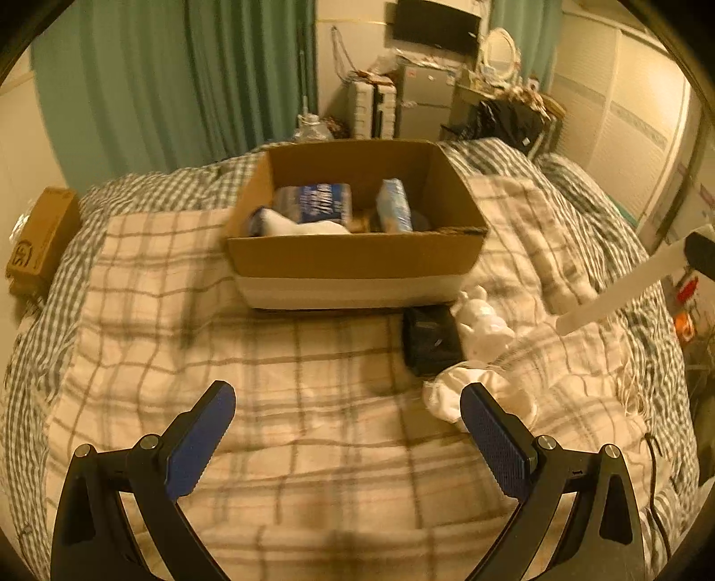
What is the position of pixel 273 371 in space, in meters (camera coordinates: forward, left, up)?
(0.247, 0.069, -0.061)

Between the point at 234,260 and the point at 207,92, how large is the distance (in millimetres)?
2198

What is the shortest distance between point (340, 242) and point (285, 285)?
0.218 ft

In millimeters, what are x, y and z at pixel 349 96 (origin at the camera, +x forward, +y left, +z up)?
(1571, -20, 1517)

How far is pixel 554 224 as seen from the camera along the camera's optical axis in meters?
0.31

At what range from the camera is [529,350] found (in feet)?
0.72

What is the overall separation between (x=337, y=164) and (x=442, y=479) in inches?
13.77

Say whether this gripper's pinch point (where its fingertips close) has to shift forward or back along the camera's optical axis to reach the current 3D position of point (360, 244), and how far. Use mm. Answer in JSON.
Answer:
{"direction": "forward", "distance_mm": 65}

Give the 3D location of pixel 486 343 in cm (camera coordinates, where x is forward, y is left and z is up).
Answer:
(21.1, -11.8, -3.2)

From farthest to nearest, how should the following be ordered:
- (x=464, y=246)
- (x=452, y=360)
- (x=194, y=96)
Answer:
(x=194, y=96) → (x=452, y=360) → (x=464, y=246)

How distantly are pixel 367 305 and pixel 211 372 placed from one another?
16.3cm

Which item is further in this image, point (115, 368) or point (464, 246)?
point (115, 368)

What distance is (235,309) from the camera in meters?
0.28

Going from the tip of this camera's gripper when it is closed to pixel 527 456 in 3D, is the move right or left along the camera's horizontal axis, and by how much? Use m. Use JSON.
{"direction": "right", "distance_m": 0.052}

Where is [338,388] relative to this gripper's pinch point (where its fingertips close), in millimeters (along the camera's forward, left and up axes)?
(124, 7, -44)

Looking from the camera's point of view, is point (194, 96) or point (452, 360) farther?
point (194, 96)

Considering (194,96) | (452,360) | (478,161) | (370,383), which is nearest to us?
(452,360)

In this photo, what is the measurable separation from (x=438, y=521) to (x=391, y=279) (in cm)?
18.8

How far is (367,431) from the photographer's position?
0.21 meters

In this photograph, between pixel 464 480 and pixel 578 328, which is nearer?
pixel 464 480

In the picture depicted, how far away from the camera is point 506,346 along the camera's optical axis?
21.5 centimetres

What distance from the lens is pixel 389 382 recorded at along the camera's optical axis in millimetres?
256

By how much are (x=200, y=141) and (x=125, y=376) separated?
2.10m

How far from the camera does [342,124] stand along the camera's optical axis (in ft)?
5.57

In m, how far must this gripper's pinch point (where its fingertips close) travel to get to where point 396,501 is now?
0.10

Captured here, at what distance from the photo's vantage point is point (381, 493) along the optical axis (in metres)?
0.15

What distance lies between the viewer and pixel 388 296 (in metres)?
0.25
